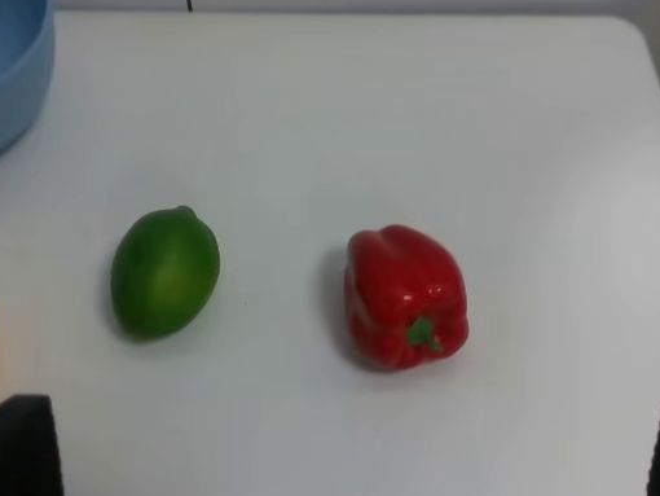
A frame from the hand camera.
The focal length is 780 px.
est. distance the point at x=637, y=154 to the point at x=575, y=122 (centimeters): 5.1
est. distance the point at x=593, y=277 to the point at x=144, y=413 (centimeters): 29.8
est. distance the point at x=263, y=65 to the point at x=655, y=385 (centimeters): 36.7
